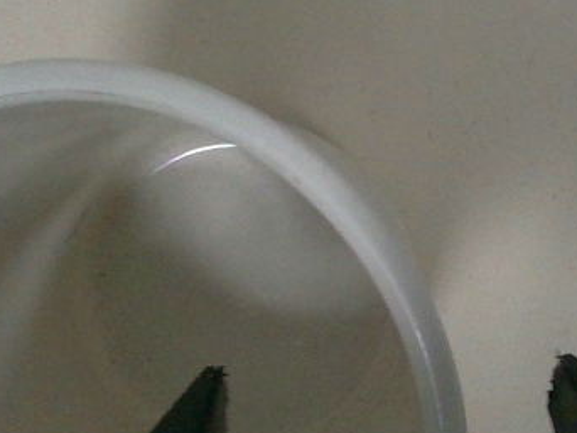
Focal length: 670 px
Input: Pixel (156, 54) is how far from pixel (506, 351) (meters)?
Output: 0.110m
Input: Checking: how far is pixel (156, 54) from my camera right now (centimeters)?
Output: 16.3cm
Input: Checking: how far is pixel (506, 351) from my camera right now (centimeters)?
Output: 15.7cm
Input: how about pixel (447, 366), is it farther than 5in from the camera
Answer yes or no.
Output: no
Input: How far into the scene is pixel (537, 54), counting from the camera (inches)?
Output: 5.9in
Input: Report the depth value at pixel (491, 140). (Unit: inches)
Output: 6.1in
